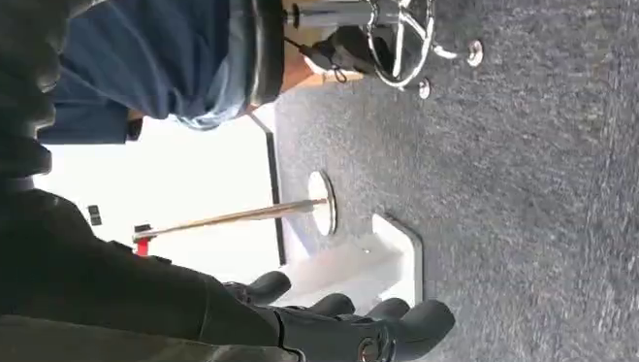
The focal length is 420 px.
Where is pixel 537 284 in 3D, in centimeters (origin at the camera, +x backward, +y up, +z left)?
(-80.8, -20.7, -43.4)

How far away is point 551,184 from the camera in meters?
0.736

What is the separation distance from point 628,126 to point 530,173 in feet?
0.694

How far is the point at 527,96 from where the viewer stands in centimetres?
75.4

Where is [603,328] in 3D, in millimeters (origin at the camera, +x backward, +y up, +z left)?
(-672, -247, -476)

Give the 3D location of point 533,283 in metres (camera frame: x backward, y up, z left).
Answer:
(-0.820, -0.207, -0.432)

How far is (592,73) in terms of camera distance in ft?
2.040

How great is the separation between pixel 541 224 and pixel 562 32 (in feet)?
1.120

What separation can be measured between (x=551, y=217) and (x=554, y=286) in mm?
135

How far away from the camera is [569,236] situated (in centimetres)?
71.4

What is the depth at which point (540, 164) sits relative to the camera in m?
0.752

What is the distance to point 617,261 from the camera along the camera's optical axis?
2.073ft

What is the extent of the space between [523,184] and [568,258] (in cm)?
16.0

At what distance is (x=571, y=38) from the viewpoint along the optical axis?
25.42 inches

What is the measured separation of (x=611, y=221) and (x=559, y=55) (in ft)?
0.917

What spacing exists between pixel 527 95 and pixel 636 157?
0.733 feet

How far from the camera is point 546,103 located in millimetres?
715

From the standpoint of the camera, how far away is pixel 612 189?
62.3 cm
